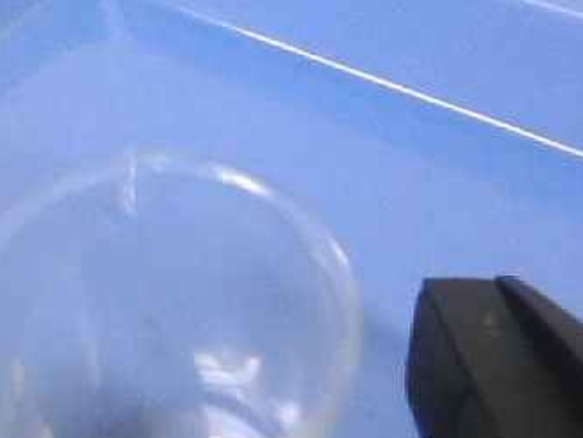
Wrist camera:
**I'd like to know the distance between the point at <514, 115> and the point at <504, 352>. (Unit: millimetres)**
Looks like 128 mm.

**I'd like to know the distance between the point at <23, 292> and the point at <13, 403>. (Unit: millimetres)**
Looks like 20 mm.

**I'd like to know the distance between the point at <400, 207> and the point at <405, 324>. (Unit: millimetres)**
Looks like 28 mm.

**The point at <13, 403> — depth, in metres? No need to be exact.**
It's about 0.16 m away.

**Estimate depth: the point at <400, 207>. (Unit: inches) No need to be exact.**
Roughly 8 in.

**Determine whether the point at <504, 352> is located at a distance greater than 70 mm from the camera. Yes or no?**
Yes

